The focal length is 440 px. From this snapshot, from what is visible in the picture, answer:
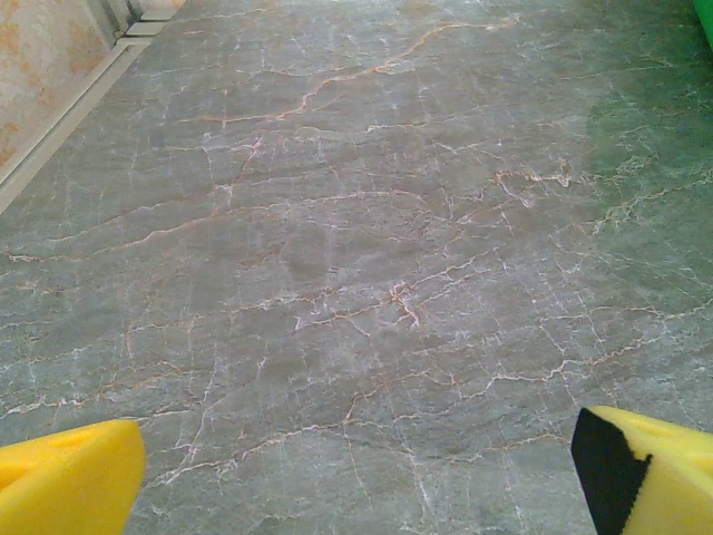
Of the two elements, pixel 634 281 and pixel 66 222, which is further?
pixel 66 222

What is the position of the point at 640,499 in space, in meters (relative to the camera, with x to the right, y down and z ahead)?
(0.049, 0.039, 0.074)

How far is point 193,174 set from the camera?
244mm

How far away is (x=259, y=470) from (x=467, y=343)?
3.51 inches

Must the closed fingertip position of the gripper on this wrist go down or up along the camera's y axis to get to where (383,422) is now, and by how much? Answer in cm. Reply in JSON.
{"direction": "down", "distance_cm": 2.0}

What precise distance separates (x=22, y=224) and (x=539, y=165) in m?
0.28

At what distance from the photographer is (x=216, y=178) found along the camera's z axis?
24.0 cm

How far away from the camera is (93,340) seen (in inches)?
7.26

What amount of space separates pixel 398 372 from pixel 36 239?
0.20 m

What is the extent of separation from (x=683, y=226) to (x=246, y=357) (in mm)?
201

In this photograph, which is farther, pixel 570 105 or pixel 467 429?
pixel 570 105

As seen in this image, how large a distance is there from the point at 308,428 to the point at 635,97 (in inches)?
10.33

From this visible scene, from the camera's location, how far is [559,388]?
0.16m

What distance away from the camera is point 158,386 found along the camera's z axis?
17.0 cm

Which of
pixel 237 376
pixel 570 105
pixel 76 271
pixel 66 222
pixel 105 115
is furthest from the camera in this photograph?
pixel 105 115

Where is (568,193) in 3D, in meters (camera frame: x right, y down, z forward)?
(0.107, -0.037, 0.215)

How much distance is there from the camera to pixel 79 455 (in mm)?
75

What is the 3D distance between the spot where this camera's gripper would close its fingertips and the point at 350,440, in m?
0.06

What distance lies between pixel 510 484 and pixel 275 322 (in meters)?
0.10

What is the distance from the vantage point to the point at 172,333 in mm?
183

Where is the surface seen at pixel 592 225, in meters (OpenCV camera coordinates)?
(0.111, -0.020, 0.201)

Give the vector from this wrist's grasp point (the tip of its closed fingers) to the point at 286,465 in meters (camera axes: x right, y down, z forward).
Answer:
(-0.023, 0.032, 0.055)

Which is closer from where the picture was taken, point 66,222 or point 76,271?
point 76,271

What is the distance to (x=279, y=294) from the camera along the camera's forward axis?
0.19m

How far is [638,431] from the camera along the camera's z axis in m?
0.08

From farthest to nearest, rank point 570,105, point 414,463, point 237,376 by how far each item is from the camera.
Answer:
1. point 570,105
2. point 237,376
3. point 414,463

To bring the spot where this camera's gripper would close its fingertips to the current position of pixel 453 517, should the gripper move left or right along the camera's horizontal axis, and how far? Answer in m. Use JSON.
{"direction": "right", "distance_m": 0.031}
